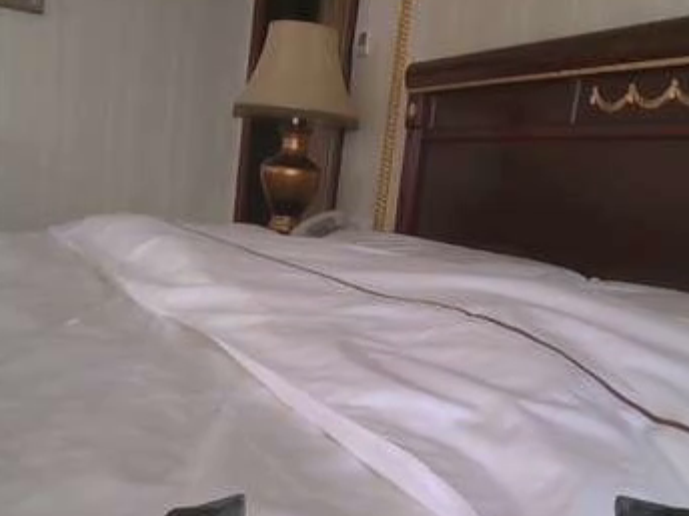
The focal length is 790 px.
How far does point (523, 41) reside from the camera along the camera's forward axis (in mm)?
1990

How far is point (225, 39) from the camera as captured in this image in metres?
3.861

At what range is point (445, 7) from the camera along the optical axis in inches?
91.83

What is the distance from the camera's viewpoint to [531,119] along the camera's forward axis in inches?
73.68

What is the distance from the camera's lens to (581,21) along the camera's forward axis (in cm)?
180.2

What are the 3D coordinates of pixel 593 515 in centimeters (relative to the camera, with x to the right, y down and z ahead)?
(13.1, 13.5, 39.4)

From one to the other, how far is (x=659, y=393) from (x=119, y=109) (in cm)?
349.9

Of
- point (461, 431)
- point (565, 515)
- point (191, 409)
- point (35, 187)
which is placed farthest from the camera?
point (35, 187)

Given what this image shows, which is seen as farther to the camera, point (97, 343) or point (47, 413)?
point (97, 343)

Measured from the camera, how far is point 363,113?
2.745 meters

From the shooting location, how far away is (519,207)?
1.897 meters

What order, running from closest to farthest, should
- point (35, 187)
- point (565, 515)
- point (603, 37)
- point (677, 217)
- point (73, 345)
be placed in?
point (565, 515) → point (73, 345) → point (677, 217) → point (603, 37) → point (35, 187)

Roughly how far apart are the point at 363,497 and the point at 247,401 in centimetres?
18.0

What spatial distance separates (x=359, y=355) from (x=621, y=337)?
0.661 feet

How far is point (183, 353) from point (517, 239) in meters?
1.314

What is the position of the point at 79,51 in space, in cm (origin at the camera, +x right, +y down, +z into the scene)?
(-115.4, -89.8, 359.6)

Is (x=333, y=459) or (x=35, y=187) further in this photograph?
(x=35, y=187)

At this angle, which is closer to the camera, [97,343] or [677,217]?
[97,343]

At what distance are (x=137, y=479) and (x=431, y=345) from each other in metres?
0.263

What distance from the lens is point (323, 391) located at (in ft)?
1.850

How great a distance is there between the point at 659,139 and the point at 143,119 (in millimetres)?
2731

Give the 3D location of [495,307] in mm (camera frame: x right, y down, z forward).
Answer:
(131, 43, 670)

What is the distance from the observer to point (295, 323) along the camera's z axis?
716 mm
